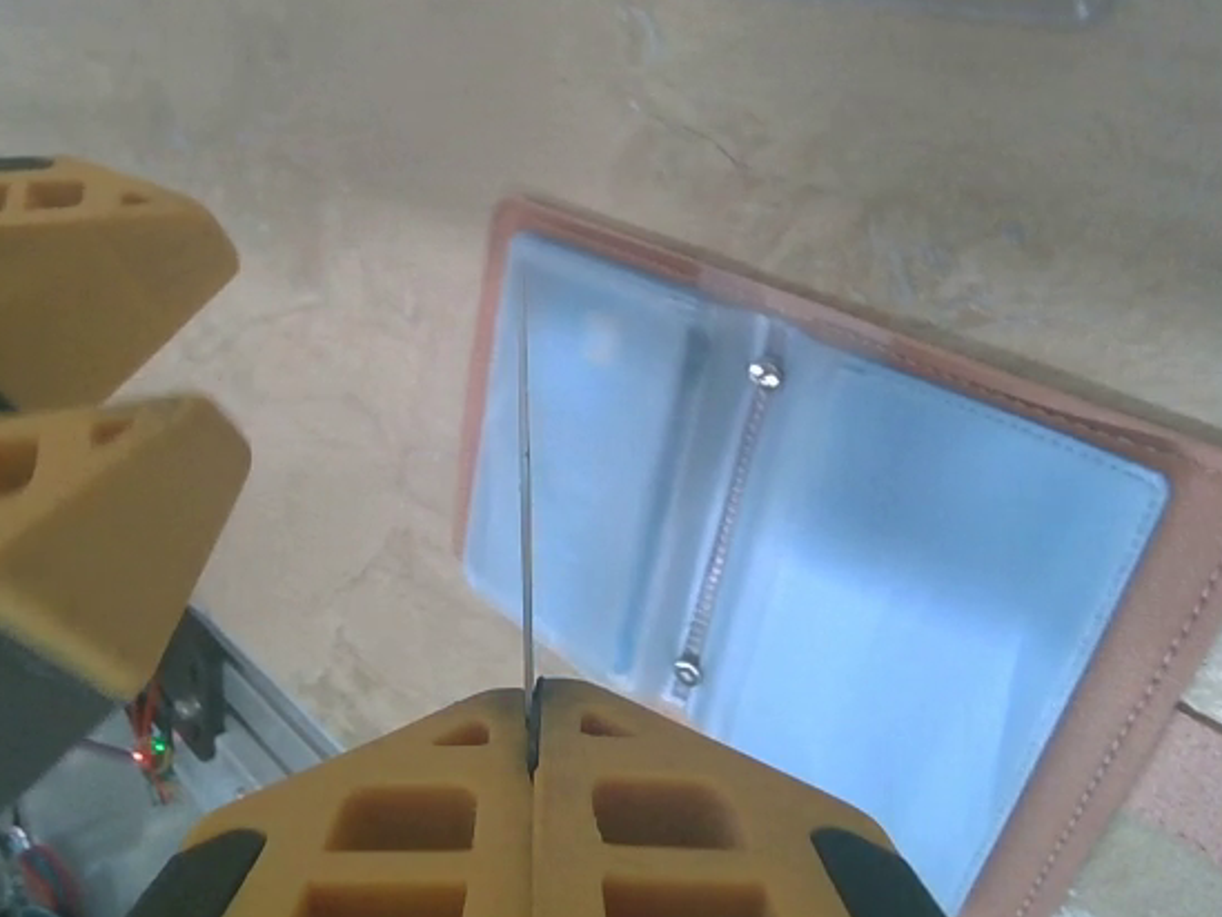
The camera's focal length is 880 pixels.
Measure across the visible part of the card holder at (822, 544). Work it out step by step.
True size ~ 16.5 cm
Edge pixels: (466, 456), (1163, 721)
Apparent size = sqrt((1163 - 466)**2 + (721 - 456)**2) = 746 px
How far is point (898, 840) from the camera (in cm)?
17.0
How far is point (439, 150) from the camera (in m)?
0.232
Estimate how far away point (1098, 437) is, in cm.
13.5
